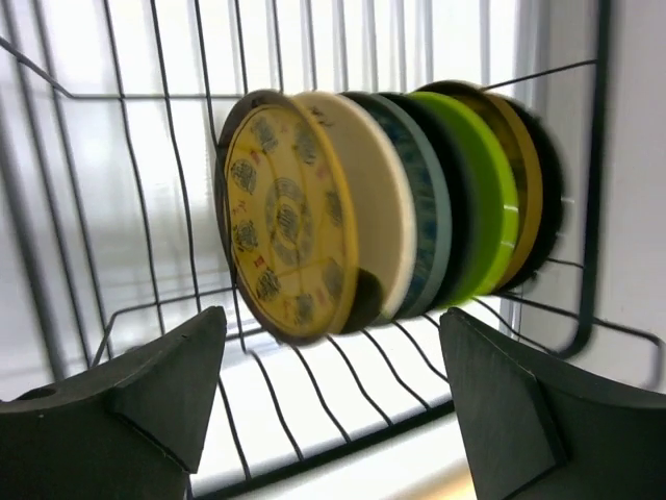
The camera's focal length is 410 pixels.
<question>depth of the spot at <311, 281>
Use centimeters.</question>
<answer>23.9 centimeters.</answer>
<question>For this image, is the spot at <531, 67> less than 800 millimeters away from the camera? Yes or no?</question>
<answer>Yes</answer>
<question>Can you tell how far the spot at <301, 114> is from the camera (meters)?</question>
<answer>Roughly 0.209 meters from the viewpoint.</answer>
